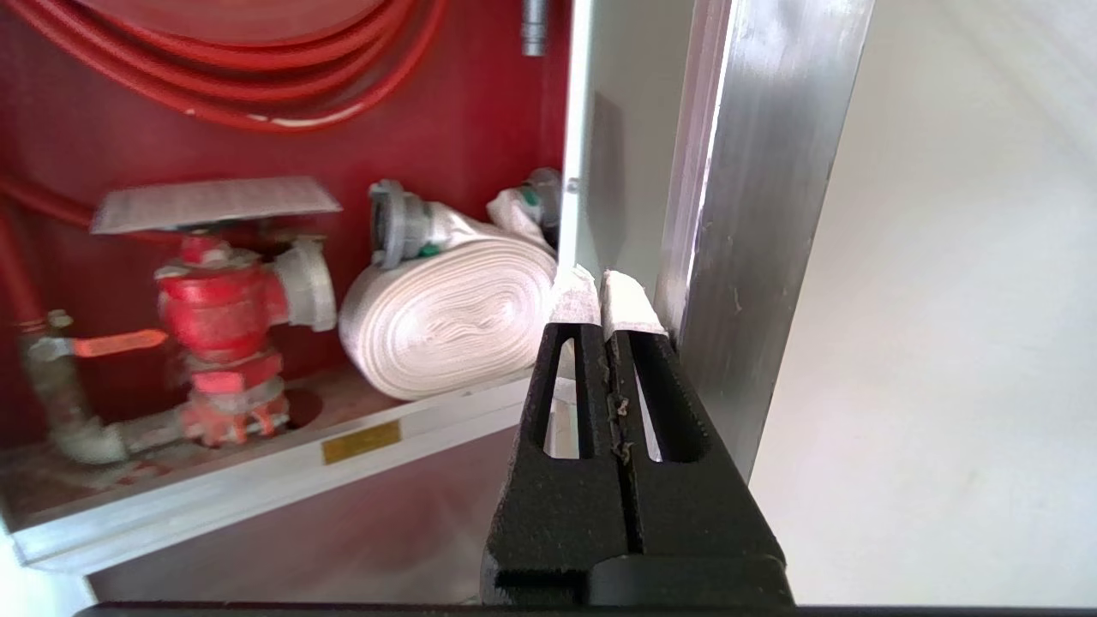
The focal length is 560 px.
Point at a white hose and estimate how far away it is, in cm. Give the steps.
Position in the image: (443, 315)
Endpoints: (358, 367), (554, 257)
Apparent size = sqrt((554 - 358)^2 + (367 - 257)^2) = 225 px
True size ≈ 29.2 cm
Depth = focal length * true size / apparent size = 560 * 29.2 / 225 = 72.7 cm
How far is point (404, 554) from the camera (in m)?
0.779
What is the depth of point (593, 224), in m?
0.706
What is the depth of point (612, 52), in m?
0.606
